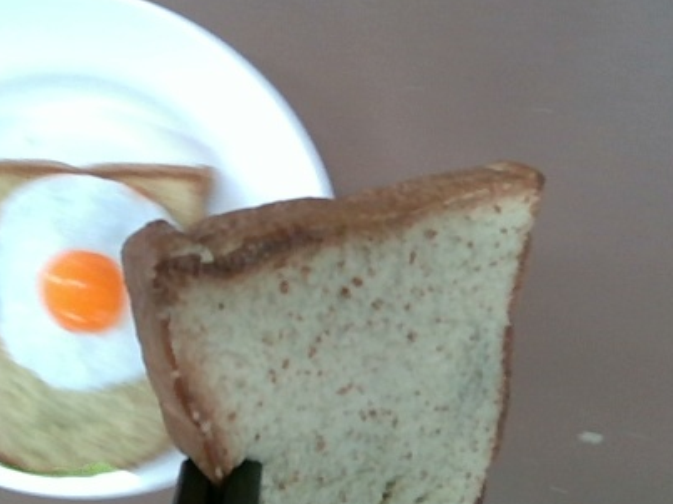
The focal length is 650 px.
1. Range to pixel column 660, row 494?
Looks like 15.4 inches.
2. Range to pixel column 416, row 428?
Looks like 7.3 inches.
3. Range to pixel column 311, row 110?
Looks like 11.2 inches.
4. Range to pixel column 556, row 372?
Looks like 13.8 inches.
